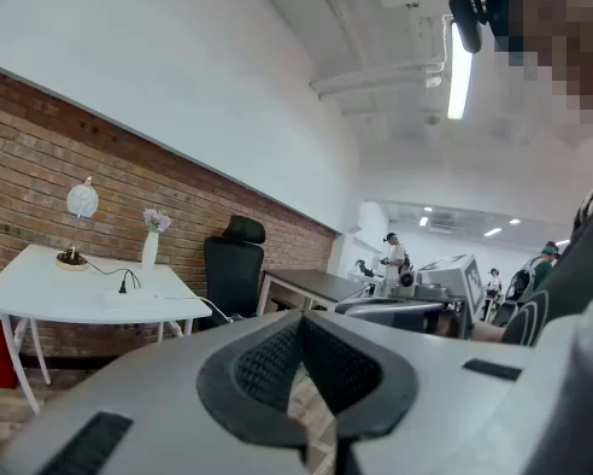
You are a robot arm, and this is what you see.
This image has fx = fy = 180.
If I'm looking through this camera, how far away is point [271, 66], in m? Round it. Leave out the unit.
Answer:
1.16
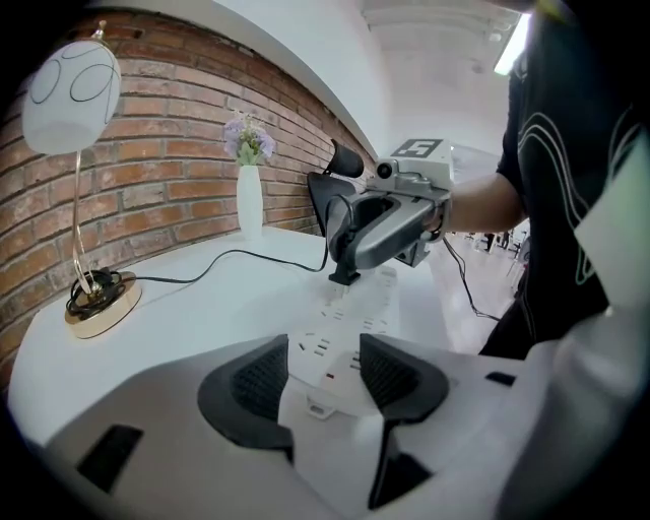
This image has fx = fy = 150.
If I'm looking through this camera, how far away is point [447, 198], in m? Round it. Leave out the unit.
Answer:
0.12
